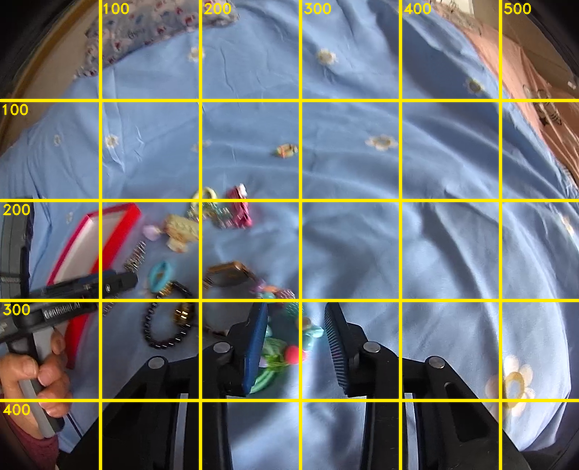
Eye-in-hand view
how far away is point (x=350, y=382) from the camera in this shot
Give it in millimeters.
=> Approximately 66 mm.
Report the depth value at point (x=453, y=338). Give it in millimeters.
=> 106 mm.
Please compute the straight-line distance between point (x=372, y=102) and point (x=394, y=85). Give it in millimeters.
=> I get 76 mm.
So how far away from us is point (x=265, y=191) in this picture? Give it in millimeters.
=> About 232 mm.
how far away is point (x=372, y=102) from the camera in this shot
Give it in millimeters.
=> I'd say 351 mm.
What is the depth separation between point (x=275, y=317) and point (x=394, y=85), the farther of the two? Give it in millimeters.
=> Roughly 188 mm.
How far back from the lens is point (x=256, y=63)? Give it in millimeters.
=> That's 374 mm.
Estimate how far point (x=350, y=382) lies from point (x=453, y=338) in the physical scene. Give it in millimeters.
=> I get 90 mm.
